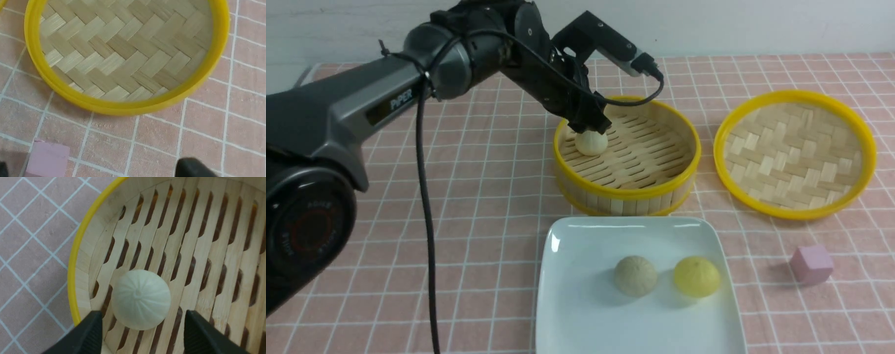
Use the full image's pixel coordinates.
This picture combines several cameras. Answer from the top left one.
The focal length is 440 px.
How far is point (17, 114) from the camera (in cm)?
45.7
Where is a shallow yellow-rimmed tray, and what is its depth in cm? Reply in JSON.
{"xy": [126, 24], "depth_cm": 52.0}
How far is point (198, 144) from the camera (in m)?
0.471
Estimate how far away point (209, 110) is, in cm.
50.0
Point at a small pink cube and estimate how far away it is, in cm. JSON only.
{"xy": [47, 166], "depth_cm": 39.2}
